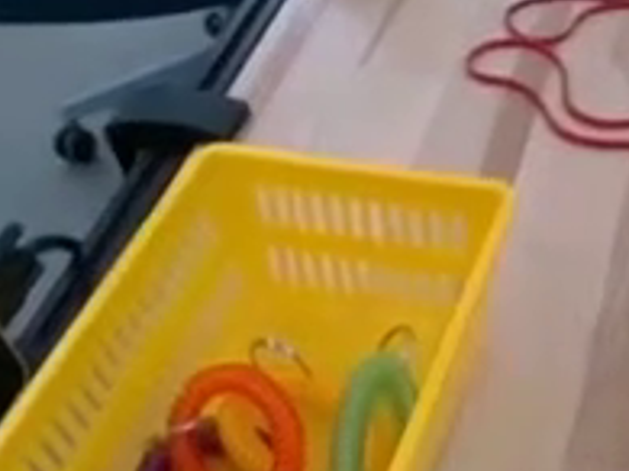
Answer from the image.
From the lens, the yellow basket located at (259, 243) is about 0.38 metres away.
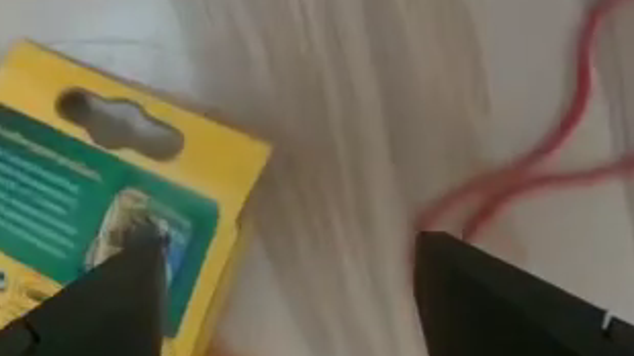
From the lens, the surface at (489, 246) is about 0.16 metres away.
